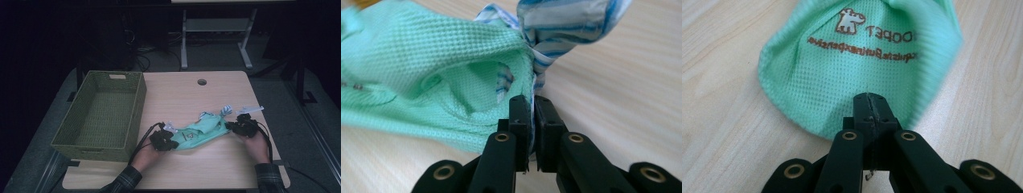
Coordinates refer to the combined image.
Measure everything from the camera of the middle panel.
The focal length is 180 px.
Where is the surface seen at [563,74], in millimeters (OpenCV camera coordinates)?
(45, -19, 150)

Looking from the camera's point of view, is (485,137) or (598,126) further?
(598,126)

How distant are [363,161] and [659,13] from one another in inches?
11.44

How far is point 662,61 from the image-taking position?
145 millimetres

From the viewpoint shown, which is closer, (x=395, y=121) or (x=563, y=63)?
(x=395, y=121)

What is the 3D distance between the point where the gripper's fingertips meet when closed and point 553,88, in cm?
4.5

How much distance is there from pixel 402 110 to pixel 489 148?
0.102 m

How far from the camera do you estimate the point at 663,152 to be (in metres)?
0.115

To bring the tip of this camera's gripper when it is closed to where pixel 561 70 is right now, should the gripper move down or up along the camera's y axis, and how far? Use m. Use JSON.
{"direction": "up", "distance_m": 0.029}

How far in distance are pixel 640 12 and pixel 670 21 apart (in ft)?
0.088

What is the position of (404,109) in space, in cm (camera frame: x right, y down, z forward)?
(-8.1, 1.0, 13.2)

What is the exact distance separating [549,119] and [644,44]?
5.55 inches

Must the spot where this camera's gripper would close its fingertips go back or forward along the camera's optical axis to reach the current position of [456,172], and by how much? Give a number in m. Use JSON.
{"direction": "back", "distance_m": 0.058}

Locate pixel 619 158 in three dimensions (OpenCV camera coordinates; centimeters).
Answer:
(7.3, 4.2, 11.7)

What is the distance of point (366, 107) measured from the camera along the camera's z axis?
0.450ft

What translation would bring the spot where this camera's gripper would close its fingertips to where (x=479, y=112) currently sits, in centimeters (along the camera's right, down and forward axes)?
(-3.0, 0.5, 0.5)

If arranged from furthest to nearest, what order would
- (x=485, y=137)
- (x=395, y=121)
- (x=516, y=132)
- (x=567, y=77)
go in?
(x=567, y=77)
(x=395, y=121)
(x=485, y=137)
(x=516, y=132)

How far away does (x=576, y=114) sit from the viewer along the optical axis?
0.134m

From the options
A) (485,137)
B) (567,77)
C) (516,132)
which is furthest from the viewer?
(567,77)

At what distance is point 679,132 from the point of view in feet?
0.391

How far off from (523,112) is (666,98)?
4.78 inches

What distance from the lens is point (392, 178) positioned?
0.125 m

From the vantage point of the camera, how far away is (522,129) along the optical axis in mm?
73

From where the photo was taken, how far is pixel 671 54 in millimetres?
147

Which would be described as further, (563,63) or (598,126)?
(563,63)

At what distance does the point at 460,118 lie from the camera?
11.7 centimetres

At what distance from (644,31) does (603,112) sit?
9.6cm
